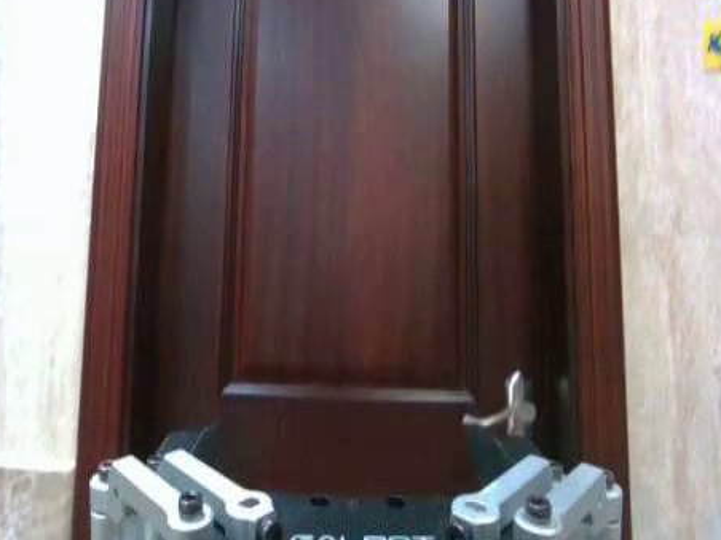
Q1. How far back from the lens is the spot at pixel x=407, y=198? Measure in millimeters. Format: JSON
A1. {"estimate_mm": 950}

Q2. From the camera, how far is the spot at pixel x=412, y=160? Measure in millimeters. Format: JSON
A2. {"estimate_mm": 956}

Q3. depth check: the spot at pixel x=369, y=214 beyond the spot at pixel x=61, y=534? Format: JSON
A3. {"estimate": true}

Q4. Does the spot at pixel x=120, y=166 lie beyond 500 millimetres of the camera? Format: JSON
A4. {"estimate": true}

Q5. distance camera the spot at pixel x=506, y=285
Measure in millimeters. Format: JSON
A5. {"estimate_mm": 936}

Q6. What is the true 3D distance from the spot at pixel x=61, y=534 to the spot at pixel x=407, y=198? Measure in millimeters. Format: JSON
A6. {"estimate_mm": 705}

